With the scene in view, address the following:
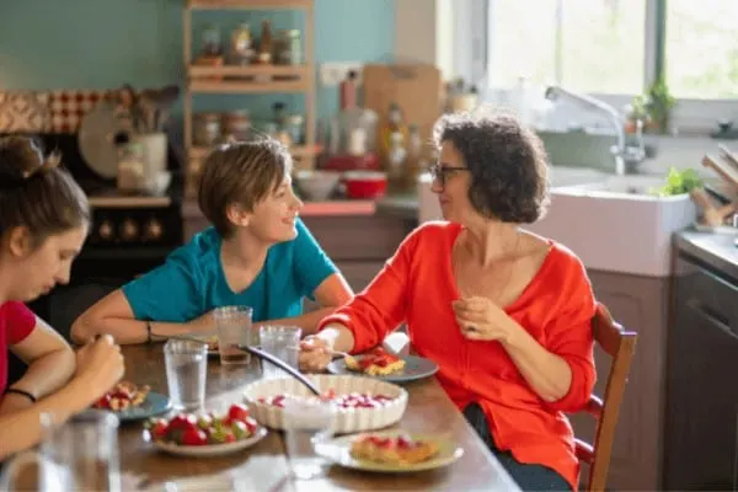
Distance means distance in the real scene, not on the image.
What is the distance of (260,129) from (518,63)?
96cm

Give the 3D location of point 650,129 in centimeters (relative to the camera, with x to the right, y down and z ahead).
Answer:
(90, -37, 420)

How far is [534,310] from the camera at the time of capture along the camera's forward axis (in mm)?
2510

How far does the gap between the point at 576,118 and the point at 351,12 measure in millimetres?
896

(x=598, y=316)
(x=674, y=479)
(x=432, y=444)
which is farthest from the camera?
(x=674, y=479)

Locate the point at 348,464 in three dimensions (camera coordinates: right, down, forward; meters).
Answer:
(-0.03, 0.31, 1.88)

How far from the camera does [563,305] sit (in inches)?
98.6

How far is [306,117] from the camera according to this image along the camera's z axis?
15.0 ft

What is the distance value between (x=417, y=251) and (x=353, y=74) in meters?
2.05

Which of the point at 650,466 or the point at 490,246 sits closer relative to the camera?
the point at 490,246

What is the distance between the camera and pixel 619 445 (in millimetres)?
3770

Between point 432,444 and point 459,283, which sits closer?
point 432,444

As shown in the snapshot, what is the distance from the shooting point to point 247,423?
2018 mm

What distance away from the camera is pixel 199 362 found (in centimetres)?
217

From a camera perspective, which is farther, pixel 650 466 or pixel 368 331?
pixel 650 466

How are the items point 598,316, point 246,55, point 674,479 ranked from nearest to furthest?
point 598,316 → point 674,479 → point 246,55

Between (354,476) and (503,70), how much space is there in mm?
3077

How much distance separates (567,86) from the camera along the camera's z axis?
15.0 feet

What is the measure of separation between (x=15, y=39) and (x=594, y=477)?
3.00 meters

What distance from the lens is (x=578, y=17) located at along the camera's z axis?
4516 millimetres

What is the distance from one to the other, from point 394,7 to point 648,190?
1.26 meters

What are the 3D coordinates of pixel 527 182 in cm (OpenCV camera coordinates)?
(31, -13, 260)

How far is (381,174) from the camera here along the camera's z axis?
4.45 m
